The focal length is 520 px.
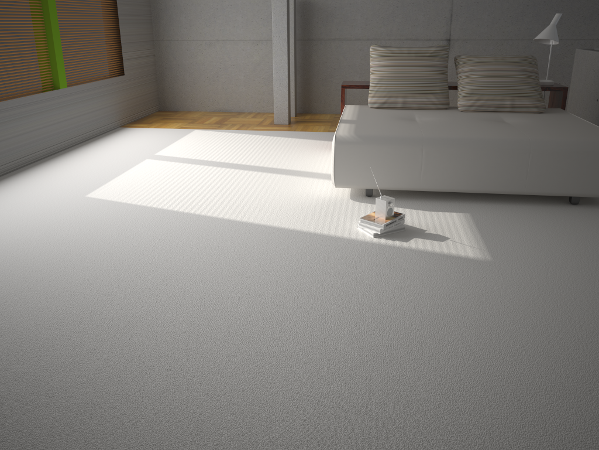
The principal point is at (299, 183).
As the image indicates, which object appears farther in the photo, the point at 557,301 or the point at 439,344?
the point at 557,301

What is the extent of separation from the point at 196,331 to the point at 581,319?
181 cm

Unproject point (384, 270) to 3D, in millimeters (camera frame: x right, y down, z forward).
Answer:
(484, 493, 2940)

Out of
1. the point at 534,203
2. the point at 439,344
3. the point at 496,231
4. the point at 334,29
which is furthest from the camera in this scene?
the point at 334,29

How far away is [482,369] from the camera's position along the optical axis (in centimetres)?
210

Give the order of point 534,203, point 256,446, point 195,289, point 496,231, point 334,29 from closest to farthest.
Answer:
1. point 256,446
2. point 195,289
3. point 496,231
4. point 534,203
5. point 334,29

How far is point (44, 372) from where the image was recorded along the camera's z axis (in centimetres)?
210

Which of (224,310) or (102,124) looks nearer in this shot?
(224,310)

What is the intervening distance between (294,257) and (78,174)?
274 cm

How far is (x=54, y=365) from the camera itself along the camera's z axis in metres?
2.14

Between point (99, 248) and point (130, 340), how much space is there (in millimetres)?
1117

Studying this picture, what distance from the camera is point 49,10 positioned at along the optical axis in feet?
17.8

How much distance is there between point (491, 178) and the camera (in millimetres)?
3901

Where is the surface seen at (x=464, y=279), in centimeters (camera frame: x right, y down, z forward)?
(90, 53, 283)

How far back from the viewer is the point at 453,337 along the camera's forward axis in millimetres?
2309

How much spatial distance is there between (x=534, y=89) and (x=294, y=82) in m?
3.56

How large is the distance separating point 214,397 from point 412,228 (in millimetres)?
1988

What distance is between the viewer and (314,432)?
178 cm

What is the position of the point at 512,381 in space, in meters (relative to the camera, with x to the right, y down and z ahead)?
(0.84, 0.78, 2.03)

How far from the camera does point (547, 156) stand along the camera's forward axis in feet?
12.5

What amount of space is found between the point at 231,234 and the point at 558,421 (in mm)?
2191

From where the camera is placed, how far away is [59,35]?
18.4 ft

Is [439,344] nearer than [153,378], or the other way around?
[153,378]
